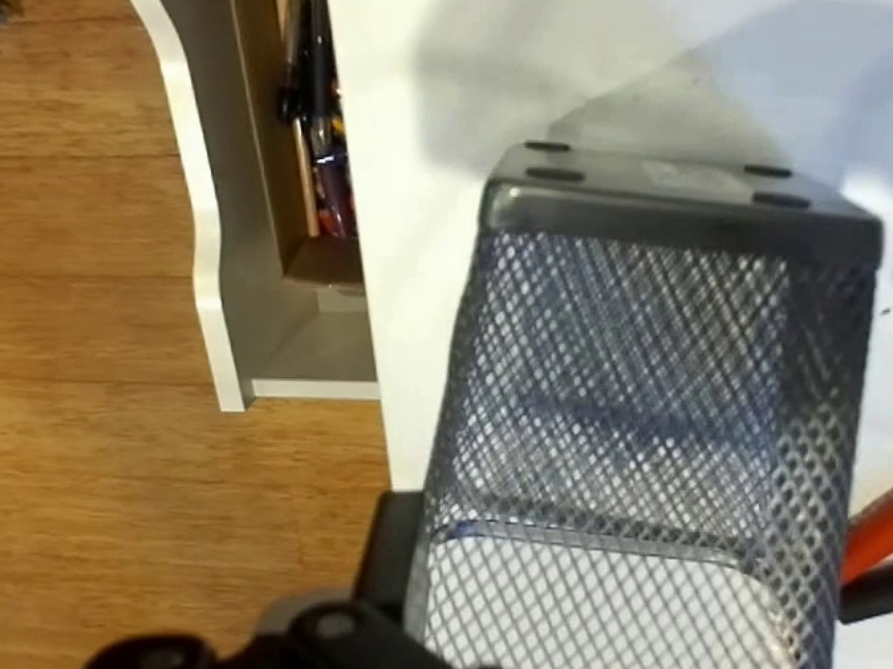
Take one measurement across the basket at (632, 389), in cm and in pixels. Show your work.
Actual span ≈ 7.6 cm
Edge pixels: (437, 430), (851, 475)
Span in the image = √((851 − 437)² + (475 − 430)²) = 416 px
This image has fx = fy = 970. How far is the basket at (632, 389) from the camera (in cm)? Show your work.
Distance from the camera = focal length × actual span / span in the image = 970 × 7.6 / 416 = 17.7 cm
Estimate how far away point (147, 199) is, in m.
1.09
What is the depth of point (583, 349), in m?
0.18
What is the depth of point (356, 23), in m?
0.23
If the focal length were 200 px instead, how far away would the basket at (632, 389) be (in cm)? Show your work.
Distance from the camera = focal length × actual span / span in the image = 200 × 7.6 / 416 = 3.7 cm
